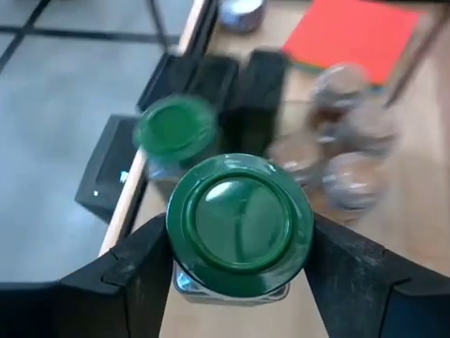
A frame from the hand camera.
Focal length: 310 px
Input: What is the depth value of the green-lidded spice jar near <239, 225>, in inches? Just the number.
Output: 3.4
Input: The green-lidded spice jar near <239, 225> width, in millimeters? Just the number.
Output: 42
